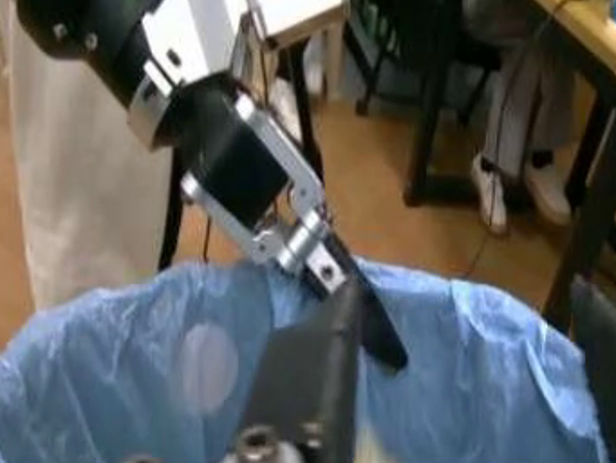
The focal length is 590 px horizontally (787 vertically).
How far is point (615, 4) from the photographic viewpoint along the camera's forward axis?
1.216 meters

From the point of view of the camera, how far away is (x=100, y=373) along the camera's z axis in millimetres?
233

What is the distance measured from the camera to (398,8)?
2.423 meters

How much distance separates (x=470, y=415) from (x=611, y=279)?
194.8 centimetres

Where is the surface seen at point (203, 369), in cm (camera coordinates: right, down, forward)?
(-4.3, 4.4, 25.5)

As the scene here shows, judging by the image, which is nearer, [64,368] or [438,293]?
[64,368]

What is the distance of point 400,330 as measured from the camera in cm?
28.0

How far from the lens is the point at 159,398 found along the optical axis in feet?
0.808

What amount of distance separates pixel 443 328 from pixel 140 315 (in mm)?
130

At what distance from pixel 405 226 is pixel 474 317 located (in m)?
1.773

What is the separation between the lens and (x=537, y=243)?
2.097 m

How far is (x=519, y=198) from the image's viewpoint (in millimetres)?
2117

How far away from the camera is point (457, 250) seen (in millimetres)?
1961

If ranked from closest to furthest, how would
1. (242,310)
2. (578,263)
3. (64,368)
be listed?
(64,368) < (242,310) < (578,263)

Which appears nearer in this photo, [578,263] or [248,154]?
[248,154]

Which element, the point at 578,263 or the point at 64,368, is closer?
the point at 64,368

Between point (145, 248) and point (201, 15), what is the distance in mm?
666

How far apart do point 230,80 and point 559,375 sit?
0.163 meters

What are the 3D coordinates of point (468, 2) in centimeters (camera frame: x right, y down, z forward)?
(54.6, -57.7, 199.1)

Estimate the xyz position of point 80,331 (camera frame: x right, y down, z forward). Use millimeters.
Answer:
(-82, 28, 228)

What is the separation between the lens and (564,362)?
9.06 inches

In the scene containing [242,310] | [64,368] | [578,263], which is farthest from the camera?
[578,263]

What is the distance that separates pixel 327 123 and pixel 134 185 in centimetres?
163.1
